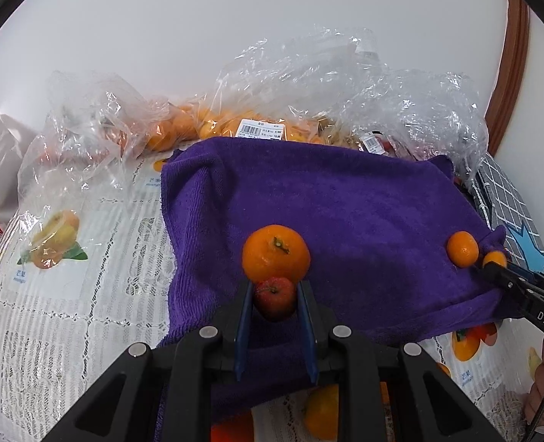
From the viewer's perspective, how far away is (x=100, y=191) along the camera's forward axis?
19.5cm

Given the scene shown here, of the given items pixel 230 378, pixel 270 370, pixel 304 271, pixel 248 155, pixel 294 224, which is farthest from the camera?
pixel 248 155

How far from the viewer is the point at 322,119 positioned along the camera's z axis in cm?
31.0

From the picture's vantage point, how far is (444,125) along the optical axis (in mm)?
275

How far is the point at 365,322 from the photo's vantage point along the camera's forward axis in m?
0.140

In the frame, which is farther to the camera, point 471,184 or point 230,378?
point 471,184

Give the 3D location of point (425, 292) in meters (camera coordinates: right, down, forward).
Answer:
(0.132, 0.061, 0.163)

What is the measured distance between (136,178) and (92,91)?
127mm

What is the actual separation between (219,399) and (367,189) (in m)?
0.254

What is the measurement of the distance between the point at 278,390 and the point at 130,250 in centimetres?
14.3

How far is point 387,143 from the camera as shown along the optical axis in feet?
0.966

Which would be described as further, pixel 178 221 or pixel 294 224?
pixel 294 224

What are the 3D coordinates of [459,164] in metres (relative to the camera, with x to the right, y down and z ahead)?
(0.320, -0.099, 0.299)

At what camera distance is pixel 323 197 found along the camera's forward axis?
0.772 ft

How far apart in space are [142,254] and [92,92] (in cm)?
20.5

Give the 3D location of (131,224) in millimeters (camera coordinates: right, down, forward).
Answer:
(-119, 2, 175)

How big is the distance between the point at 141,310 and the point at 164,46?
14.21 inches

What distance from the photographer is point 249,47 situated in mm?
289

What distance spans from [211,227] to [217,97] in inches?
8.38

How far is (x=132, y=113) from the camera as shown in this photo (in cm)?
21.7

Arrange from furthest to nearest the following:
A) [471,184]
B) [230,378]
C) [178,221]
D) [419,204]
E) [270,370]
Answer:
1. [471,184]
2. [419,204]
3. [178,221]
4. [270,370]
5. [230,378]

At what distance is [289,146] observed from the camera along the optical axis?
243 millimetres

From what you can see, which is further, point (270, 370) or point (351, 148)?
point (351, 148)
